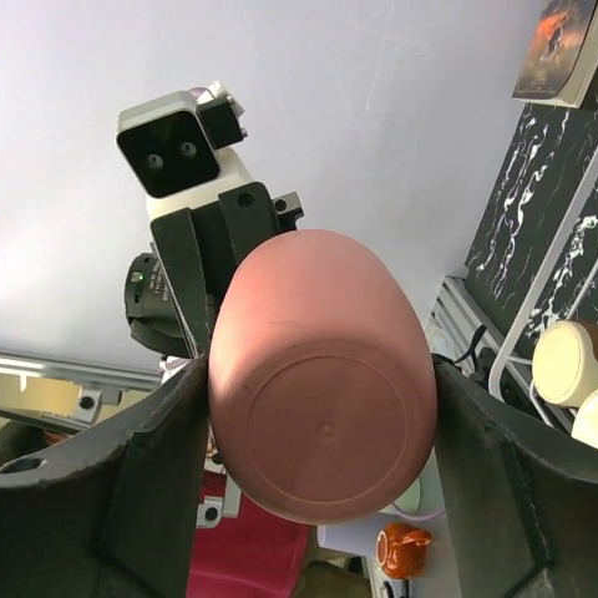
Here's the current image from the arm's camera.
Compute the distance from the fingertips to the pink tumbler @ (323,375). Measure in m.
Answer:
0.042 m.
